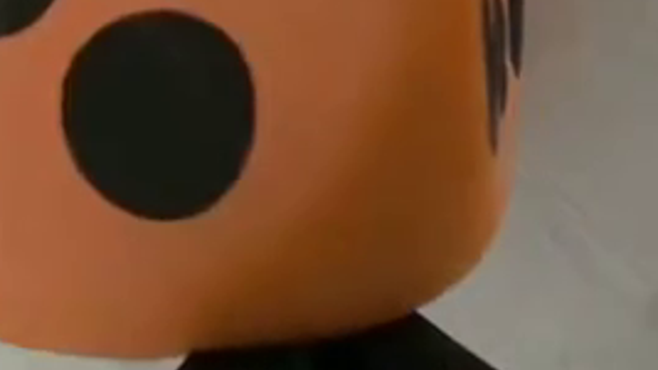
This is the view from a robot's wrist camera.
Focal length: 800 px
1. Let me know the depth of the die located at (119, 30). Answer in mm.
65
2. Would you say point (348, 77) sits under 50 millimetres away from the camera?
No
3. Tell me how far it is between the die located at (119, 30) and point (82, 297). Answer in mm.
26
4. Can you tell if point (479, 287) is more than 64 millimetres away from the camera?
Yes
5. Say the depth of point (402, 90). Answer in mm.
67
6. What's the distance from my viewpoint to point (13, 50)? Answer in mm.
66
